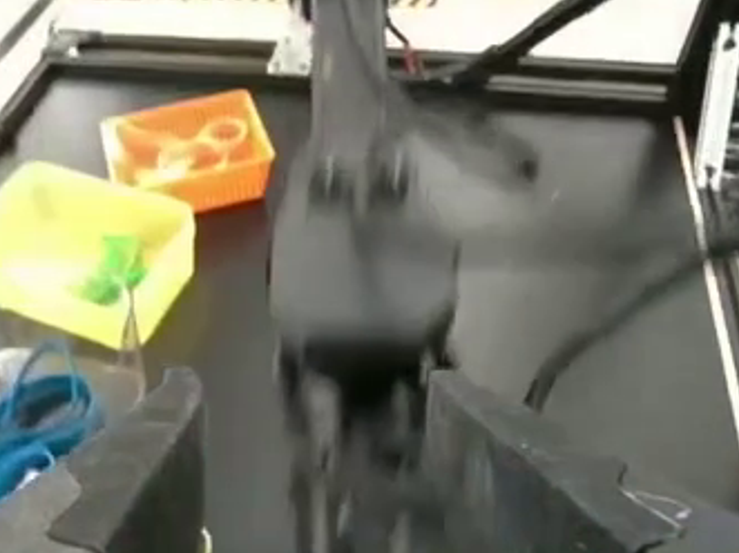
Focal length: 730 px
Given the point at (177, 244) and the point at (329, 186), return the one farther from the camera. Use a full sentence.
Seen from the camera, of the point at (177, 244) and the point at (329, 186) the further one is the point at (177, 244).
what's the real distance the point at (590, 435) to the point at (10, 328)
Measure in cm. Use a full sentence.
Measured point to point, the point at (590, 435) and the point at (10, 328) are 47.4 cm apart.
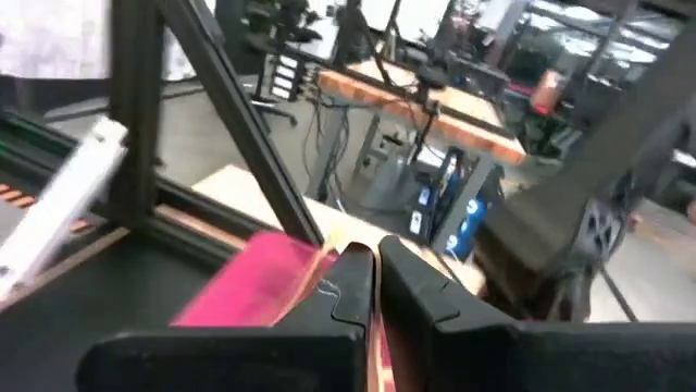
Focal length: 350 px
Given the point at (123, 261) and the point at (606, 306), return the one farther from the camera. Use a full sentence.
Seen from the camera, of the point at (123, 261) and the point at (606, 306) the further one is the point at (606, 306).
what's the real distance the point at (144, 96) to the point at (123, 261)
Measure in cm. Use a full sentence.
Measured point to point, the point at (144, 96) and the point at (123, 261) are 15.0 cm apart.
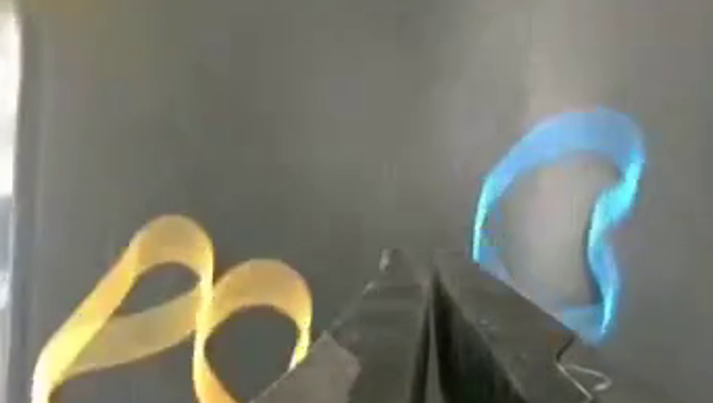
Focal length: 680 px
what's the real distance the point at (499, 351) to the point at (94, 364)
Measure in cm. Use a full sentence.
Measured point to point, the point at (499, 351) and the point at (94, 364) are 18.4 cm apart.
